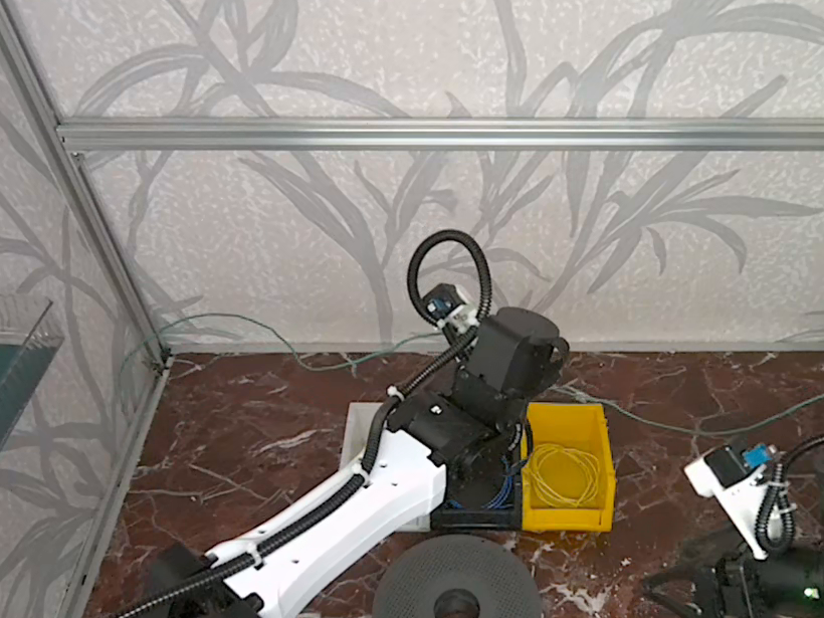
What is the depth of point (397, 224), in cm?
109.9
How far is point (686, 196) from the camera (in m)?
1.070
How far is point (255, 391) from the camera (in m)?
1.192
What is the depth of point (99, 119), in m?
0.961
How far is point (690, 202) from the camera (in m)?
1.074
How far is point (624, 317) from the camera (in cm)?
123.8
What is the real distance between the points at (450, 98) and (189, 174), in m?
0.382
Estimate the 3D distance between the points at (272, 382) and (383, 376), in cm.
17.8
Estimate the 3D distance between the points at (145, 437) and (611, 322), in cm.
76.7
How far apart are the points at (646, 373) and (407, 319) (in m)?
0.406
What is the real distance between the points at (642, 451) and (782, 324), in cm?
37.5
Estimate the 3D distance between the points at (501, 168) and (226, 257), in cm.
44.6
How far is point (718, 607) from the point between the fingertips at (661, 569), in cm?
9.8
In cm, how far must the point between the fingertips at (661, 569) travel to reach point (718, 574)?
10.4
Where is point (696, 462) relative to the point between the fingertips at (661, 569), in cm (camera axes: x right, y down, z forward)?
1.3, -10.0, -6.4
